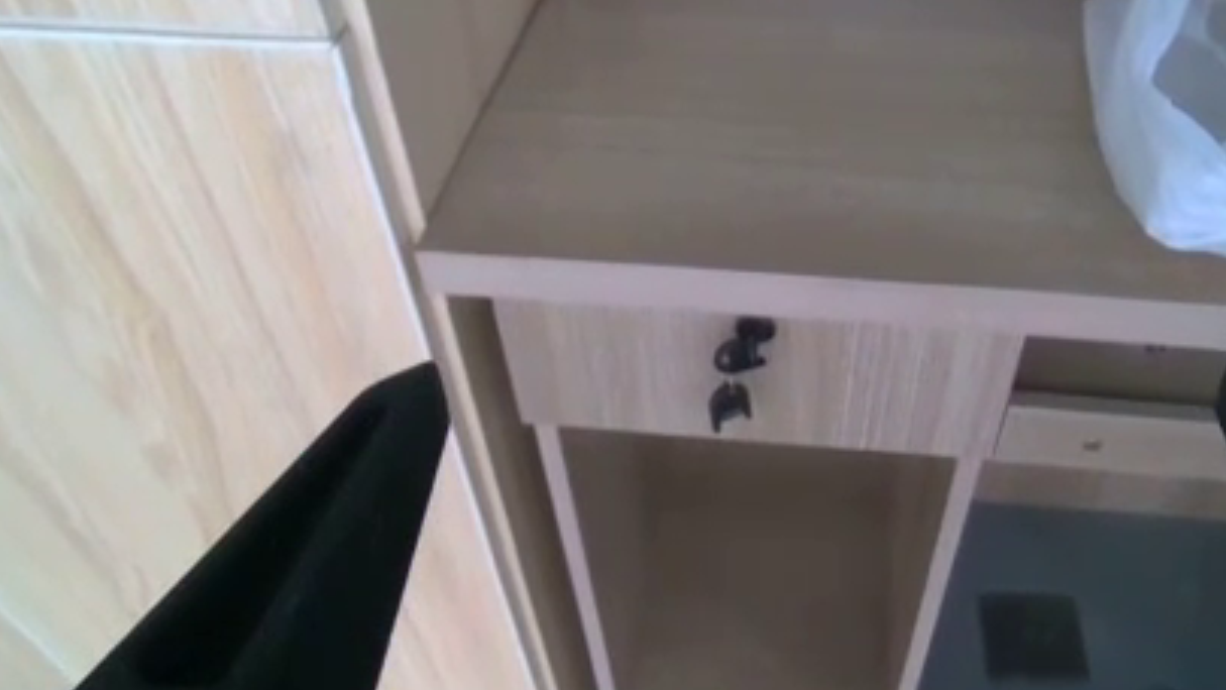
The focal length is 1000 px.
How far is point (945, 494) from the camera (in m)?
0.653
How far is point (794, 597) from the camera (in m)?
1.029
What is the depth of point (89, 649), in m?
0.905
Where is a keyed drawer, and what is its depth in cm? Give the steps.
Pixel: (840, 385)
Opposite edges: (505, 359), (1006, 397)
Size in pixels = √((1006 − 505)² + (397 − 359)²) = 502 px
True size ≈ 28.5 cm
Depth = focal length × true size / size in pixels = 1000 × 28.5 / 502 = 56.8 cm
